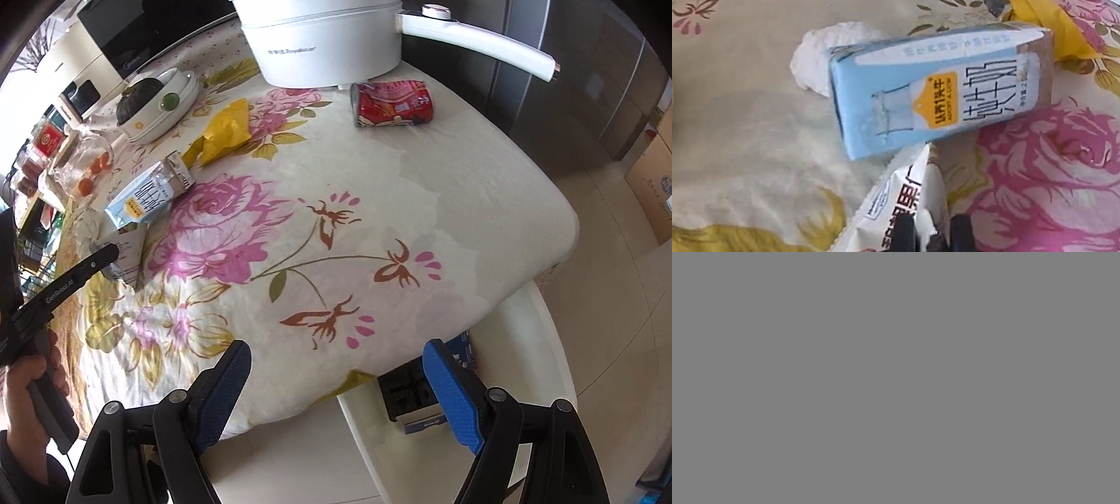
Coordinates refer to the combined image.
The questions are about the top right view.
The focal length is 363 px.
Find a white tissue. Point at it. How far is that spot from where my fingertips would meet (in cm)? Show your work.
Where the fingertips would meet: pixel (930, 229), depth ≈ 13.1 cm
White tissue: pixel (816, 56), depth ≈ 18.7 cm
Ahead = object depth - fingertip depth = 18.7 - 13.1 = 5.6 cm
Right of the fingertips ≈ -6.2 cm
Down from the fingertips ≈ -7.8 cm
Total distance = sqrt(ahead^2 + right^2 + down^2) = sqrt(5.6^2 + (-6.2)^2 + (-7.8)^2) = 11.4 cm
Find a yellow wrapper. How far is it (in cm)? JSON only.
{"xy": [1035, 12], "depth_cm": 25.1}
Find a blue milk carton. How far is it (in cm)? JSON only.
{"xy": [941, 91], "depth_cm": 16.7}
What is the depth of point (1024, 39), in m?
0.183
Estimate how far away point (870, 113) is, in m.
0.159
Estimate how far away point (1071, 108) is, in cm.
23.8
